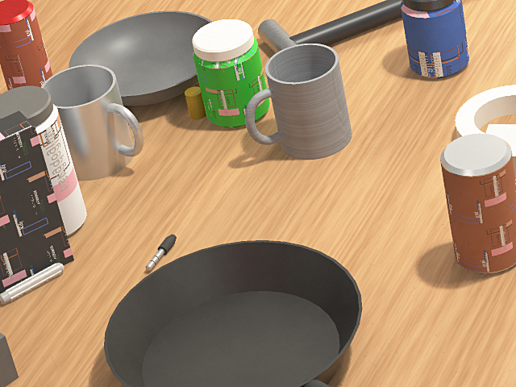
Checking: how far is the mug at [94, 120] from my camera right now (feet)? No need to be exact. 7 feet
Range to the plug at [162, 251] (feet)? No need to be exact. 6 feet
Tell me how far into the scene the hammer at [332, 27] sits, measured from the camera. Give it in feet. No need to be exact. 7 feet
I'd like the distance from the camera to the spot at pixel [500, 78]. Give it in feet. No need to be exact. 7 feet
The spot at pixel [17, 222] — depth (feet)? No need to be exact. 6 feet
